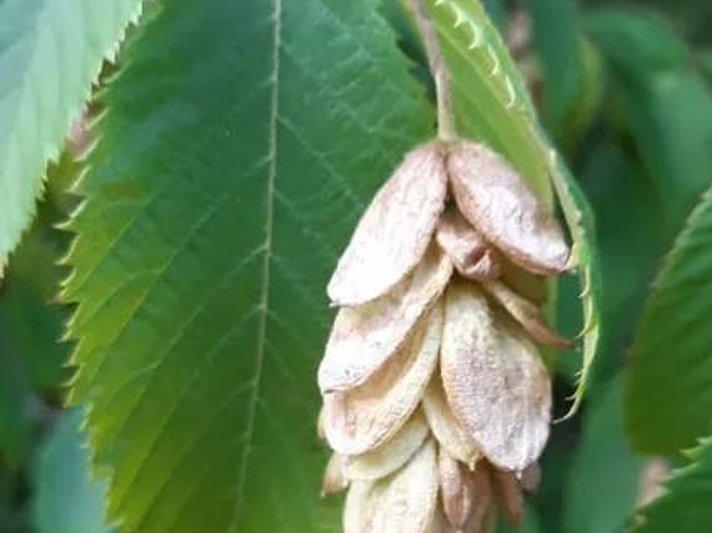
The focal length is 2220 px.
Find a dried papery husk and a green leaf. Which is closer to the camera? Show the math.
Dried papery husk: at (493, 381), depth ~ 20.3 cm
Green leaf: at (662, 104), depth ~ 42.3 cm
Compare the depths: 20.3 < 42.3
Closer to the camera: dried papery husk
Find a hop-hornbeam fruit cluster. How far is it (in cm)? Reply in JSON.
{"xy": [440, 371], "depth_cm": 20.6}
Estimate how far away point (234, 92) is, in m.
0.23
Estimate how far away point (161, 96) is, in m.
0.23
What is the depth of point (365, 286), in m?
0.20
